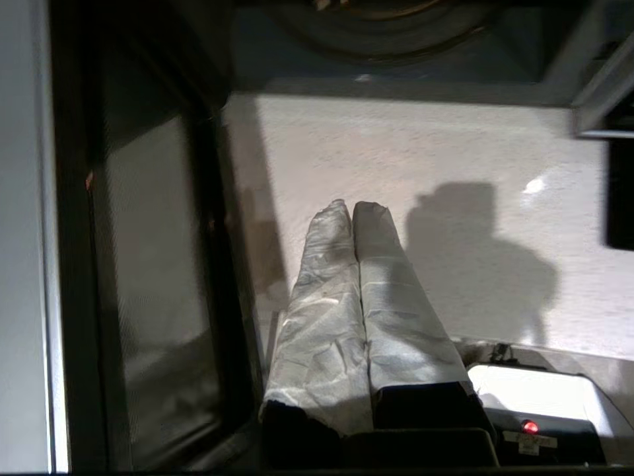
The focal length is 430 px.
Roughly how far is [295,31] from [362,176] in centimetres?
15.8

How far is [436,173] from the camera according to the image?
0.44 m

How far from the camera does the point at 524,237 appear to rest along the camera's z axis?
41.8cm

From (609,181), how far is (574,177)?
31 millimetres

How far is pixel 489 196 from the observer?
16.92 inches

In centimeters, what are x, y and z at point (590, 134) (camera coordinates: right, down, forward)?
(25.2, -9.5, 40.0)

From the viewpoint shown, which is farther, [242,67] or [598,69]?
[242,67]

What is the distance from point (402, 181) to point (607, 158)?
0.20 m

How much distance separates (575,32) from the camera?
32.1 cm

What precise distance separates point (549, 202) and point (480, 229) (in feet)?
0.23

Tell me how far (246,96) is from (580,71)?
0.33 m

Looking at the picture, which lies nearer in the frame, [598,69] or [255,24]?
[598,69]

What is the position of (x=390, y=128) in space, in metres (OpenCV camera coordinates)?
(0.078, -0.116, 0.458)

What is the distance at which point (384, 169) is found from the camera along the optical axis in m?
0.45

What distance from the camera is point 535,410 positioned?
0.93 m

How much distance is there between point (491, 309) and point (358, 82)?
260mm

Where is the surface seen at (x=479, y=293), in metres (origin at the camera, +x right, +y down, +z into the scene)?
(0.155, 0.053, 0.413)

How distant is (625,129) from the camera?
15.01 inches

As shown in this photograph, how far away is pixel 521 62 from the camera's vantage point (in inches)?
15.31

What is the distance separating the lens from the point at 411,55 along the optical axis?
411 millimetres
